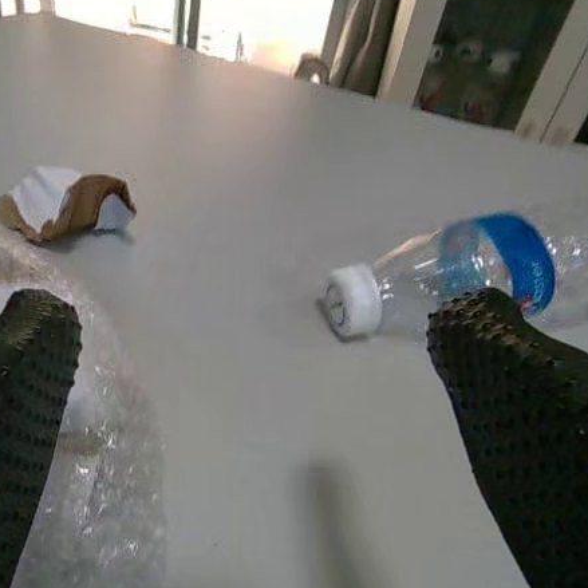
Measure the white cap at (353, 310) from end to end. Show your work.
Physical size ≈ 3.0 cm
Edges: (345, 267), (358, 334)
Size in the image = √((358 − 345)² + (334 − 267)²) = 68 px
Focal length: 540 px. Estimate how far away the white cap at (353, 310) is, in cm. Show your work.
Depth = focal length × physical size / size in the image = 540 × 3.0 / 68 = 23.8 cm
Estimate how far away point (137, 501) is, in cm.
15.2
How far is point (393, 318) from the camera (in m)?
0.241
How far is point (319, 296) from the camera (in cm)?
26.6
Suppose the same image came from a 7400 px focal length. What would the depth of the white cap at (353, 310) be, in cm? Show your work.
Depth = focal length × physical size / size in the image = 7400 × 3.0 / 68 = 326.5 cm
